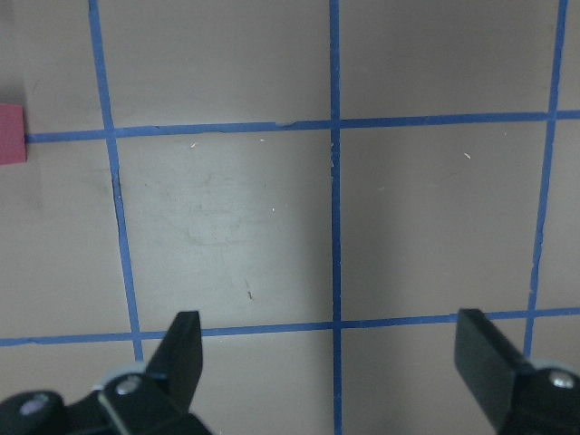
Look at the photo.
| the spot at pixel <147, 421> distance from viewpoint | 3.2 inches |
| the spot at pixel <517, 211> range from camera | 19.3 inches |
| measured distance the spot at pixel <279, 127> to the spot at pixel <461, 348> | 14.0 inches |
